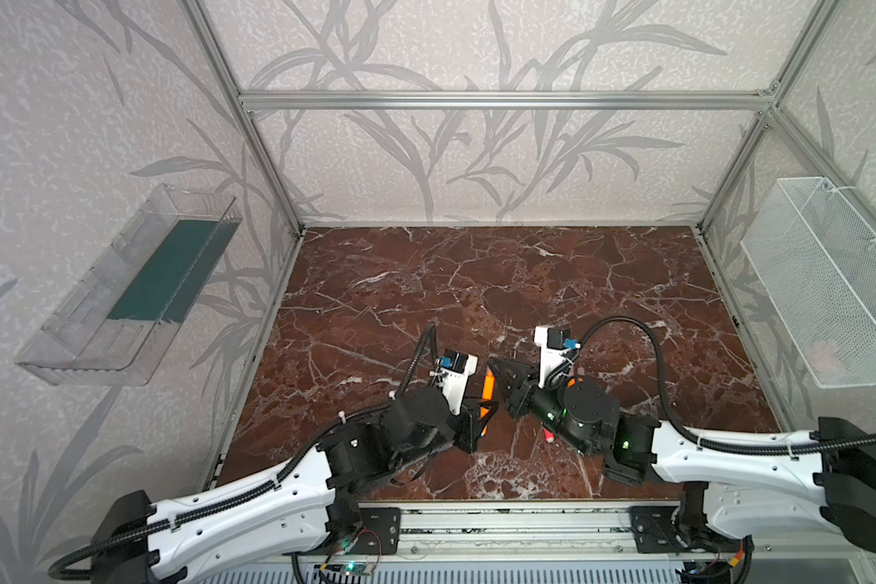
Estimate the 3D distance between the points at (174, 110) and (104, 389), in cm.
49.6
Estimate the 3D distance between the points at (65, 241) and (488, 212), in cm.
90.0
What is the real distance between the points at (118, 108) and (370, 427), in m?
0.635
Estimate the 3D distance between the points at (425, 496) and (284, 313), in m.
0.553
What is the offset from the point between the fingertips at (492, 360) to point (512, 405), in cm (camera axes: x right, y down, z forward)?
2.9, 4.9, -7.6
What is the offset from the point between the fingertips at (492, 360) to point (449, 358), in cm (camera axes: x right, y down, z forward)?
-6.7, -2.0, -7.0
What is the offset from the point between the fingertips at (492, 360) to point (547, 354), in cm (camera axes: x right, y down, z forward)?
8.2, -2.6, -7.2
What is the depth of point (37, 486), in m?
0.553
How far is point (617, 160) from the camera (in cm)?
112.7
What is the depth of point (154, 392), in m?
0.752
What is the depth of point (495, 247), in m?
1.192
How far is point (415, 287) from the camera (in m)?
1.104
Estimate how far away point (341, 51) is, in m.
0.901
